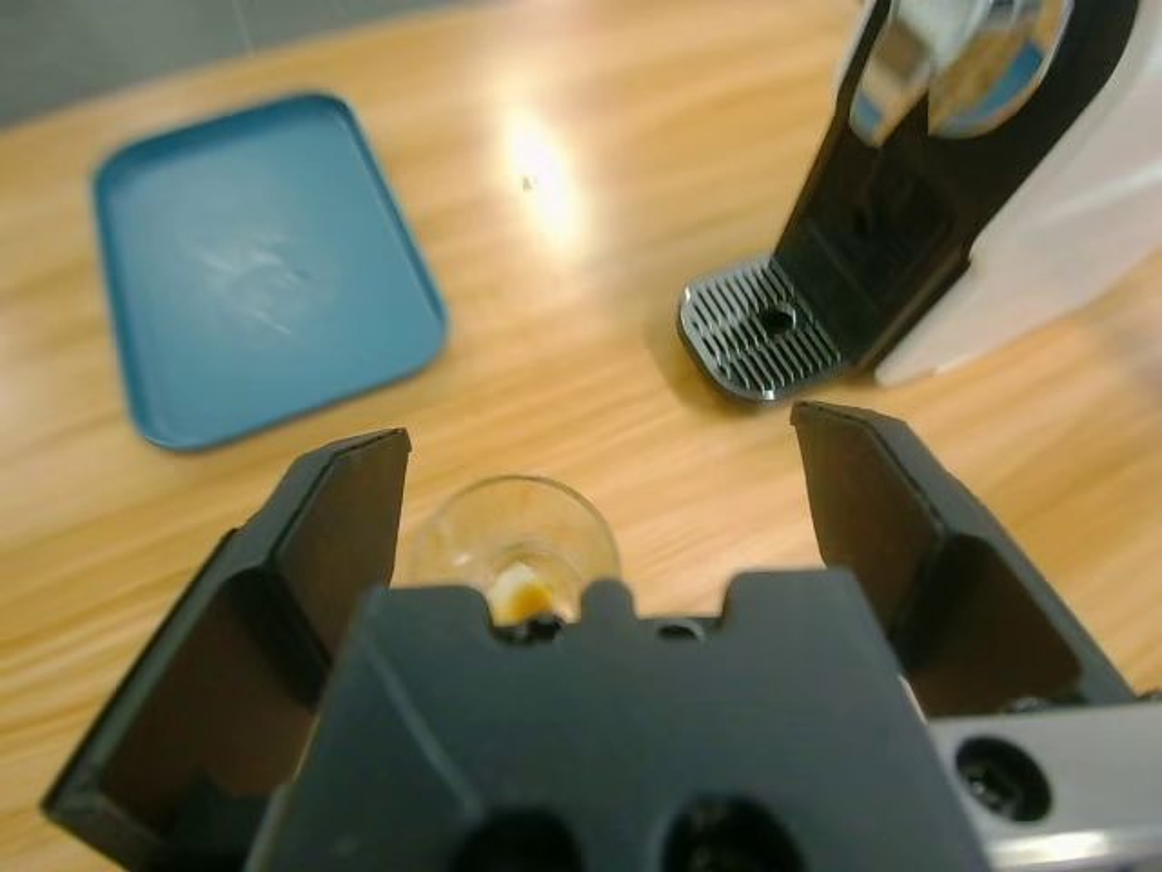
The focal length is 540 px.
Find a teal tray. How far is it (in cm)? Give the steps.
Position in the image: (256, 266)
Opposite edges: (112, 318), (399, 211)
Size in pixels = sqrt((399 - 112)**2 + (318 - 211)**2) = 306 px
Real size ~ 17.1 cm
Depth = focal length * real size / size in pixels = 540 * 17.1 / 306 = 30.2 cm
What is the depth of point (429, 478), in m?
0.278
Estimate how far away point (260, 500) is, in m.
0.269
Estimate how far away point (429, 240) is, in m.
0.333
